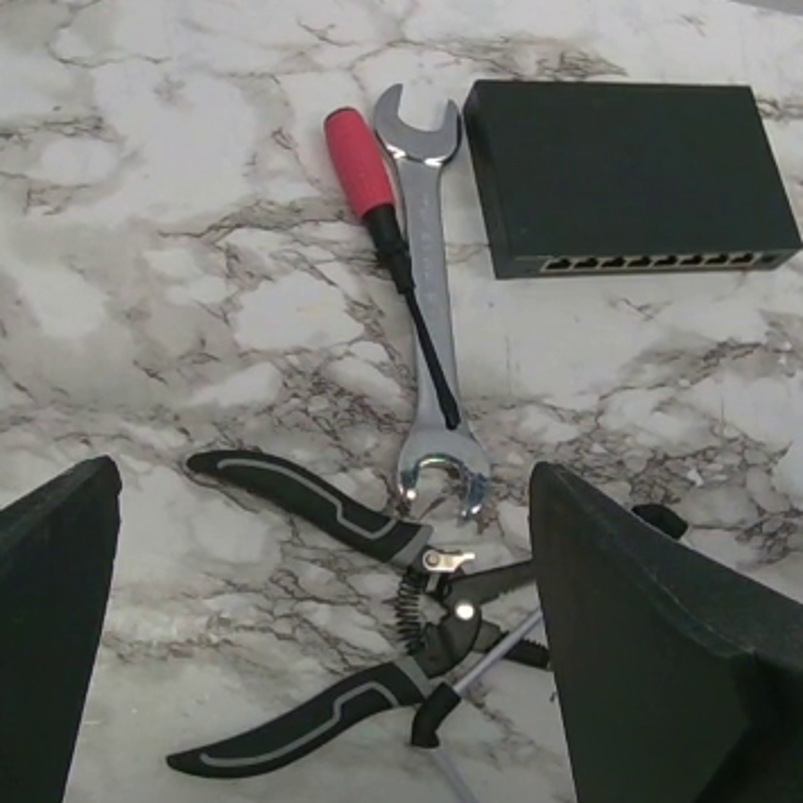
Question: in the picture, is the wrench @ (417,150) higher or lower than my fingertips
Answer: In the picture, the wrench @ (417,150) appears higher than the fingertips.

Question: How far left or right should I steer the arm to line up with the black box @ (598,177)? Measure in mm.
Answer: Approximately 123 mm to the right.

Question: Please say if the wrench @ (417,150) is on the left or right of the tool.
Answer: Easy: right.

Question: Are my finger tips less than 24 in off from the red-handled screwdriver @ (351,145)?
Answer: Yes.

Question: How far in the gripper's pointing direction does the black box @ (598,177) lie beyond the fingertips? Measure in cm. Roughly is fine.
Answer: Looks like 27 cm.

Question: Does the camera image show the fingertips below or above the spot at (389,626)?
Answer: In the camera image, the fingertips are above the spot at (389,626).

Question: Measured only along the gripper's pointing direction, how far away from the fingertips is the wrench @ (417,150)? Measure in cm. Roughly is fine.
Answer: Still 29 cm.

